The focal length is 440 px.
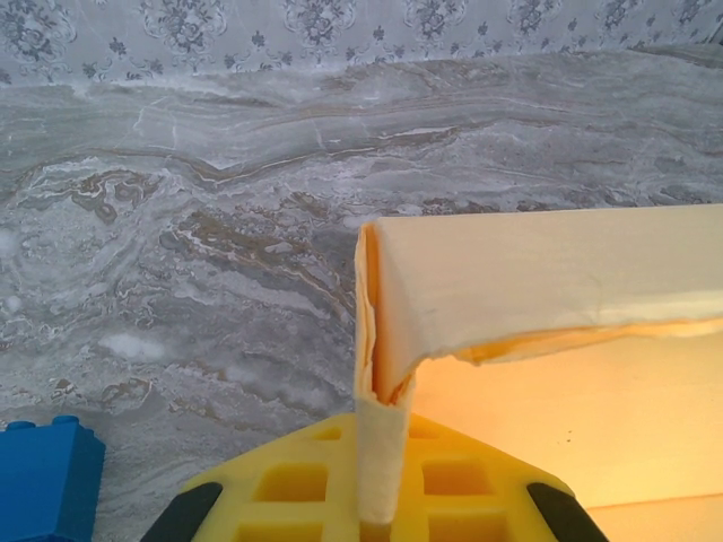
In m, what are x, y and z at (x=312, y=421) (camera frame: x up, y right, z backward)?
(-0.072, -0.026, -0.213)

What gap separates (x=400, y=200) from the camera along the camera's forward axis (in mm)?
312

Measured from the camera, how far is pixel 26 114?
12.81 inches

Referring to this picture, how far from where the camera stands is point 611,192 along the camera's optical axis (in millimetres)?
343

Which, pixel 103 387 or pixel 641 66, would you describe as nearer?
pixel 103 387

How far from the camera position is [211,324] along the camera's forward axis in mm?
238

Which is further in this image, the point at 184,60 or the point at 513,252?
the point at 184,60

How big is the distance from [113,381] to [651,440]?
22.2cm

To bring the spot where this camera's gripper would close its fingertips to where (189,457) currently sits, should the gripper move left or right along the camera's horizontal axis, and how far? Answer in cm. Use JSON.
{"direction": "left", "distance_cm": 8.1}

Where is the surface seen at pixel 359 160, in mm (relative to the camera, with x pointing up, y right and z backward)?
(83, -5, -333)

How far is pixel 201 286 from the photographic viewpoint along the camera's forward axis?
0.827ft

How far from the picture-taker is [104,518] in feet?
0.589

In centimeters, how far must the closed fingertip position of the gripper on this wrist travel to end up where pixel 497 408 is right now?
3.2

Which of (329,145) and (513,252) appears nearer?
(513,252)

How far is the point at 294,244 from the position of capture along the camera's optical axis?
0.911ft

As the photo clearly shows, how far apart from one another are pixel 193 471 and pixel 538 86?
433 mm

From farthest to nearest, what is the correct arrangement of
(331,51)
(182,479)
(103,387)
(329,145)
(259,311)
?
1. (331,51)
2. (329,145)
3. (259,311)
4. (103,387)
5. (182,479)

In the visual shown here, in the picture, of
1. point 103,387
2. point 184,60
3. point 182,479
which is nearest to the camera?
point 182,479

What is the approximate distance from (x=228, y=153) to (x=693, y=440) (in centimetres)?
30.8

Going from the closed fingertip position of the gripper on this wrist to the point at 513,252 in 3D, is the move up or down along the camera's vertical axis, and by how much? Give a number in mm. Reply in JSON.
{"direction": "up", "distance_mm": 38}

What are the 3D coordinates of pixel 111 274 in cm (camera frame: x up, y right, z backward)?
(-0.2, -14.5, -25.0)

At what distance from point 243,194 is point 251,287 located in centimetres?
7.7

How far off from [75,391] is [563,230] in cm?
22.8

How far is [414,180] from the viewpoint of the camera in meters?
0.327

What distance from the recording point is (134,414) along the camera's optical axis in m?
0.205

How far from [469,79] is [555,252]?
408 millimetres

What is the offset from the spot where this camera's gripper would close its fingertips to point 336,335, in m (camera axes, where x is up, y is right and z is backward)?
(0.000, -0.018, -0.149)
